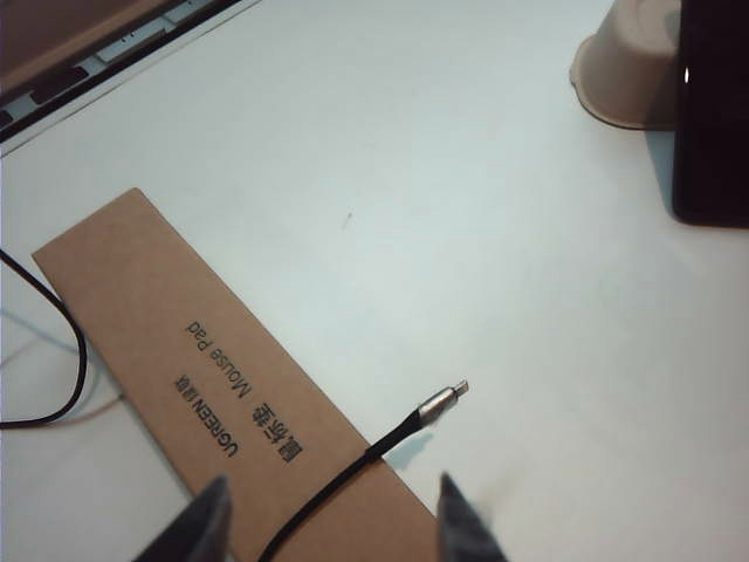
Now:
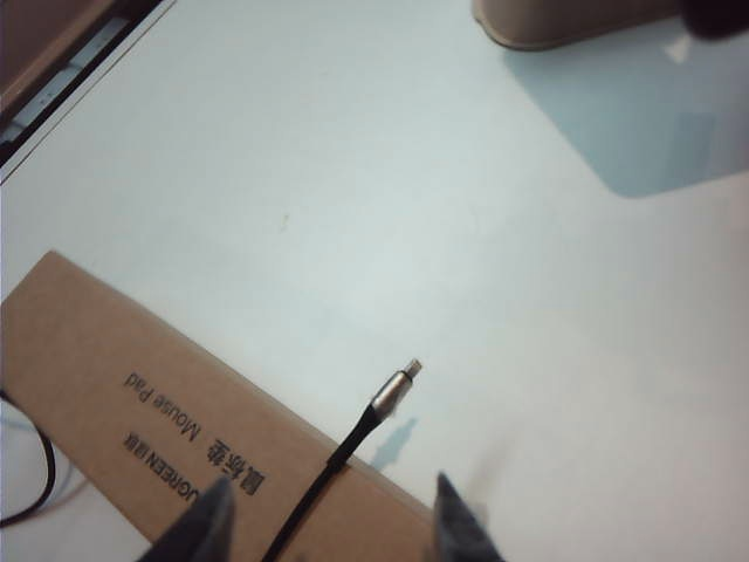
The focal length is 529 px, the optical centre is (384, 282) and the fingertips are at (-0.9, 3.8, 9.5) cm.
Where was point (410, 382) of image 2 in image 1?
[456, 399]
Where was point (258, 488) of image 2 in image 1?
[294, 457]
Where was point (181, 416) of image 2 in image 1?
[235, 373]
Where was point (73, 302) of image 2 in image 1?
[149, 241]
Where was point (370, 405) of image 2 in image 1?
[416, 411]
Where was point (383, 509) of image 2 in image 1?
[408, 507]
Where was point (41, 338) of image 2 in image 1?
[111, 266]
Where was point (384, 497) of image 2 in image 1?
[410, 495]
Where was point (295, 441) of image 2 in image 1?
[338, 425]
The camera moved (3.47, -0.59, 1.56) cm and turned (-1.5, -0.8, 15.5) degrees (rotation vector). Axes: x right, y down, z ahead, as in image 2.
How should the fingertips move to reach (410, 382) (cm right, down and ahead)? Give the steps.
Same point in image 1: (456, 399)
Lens distortion: small
Corrected for the turn = (456, 399) rotated by (1.5, 0.8, -15.5) degrees = (490, 361)
Disparity in x = 490 - 410 = 80 px
Pixels from centre = 490 - 384 = 106 px
Depth = (focal length * move right - pixels from centre * move ahead) / disparity = (529 * 3.47 - 106 * 1.56) / 80 = (1835.63 - 165.36) / 80 = 1670.27 / 80 = 20.9 cm
Right of the camera = (x - centre x) * depth / focal length = (410 - 384) * 20.9 / 529 = 1.0 cm
Down from the camera = (y - centre y) * depth / focal length = (382 - 282) * 20.9 / 529 = 4.0 cm
Offset = (right, down, depth) - fingertips = (1.0, 4.0, 20.9) - (-0.9, 3.8, 9.5) = (1.9, 0.2, 11.4) cm
Between the fingers? no
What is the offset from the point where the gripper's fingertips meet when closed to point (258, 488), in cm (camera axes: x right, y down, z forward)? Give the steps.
Same point in image 1: (294, 457)
Lens distortion: small
Corrected for the turn = (294, 457) rotated by (1.5, 0.8, -15.5) degrees = (350, 458)
Disparity in x = 350 - 258 = 92 px
Pixels from centre = 350 - 384 = -34 px
Depth = (focal length * move right - pixels from centre * move ahead) / disparity = (529 * 3.47 - (-34) * 1.56) / 92 = (1835.63 - (-53.04)) / 92 = 1888.67 / 92 = 20.5 cm
Right of the camera = (x - centre x) * depth / focal length = (258 - 384) * 20.5 / 529 = -4.9 cm
Down from the camera = (y - centre y) * depth / focal length = (488 - 282) * 20.5 / 529 = 8.0 cm
Offset = (right, down, depth) - fingertips = (-4.9, 8.0, 20.5) - (-0.9, 3.8, 9.5) = (-4.0, 4.2, 11.0) cm
Between the fingers? no
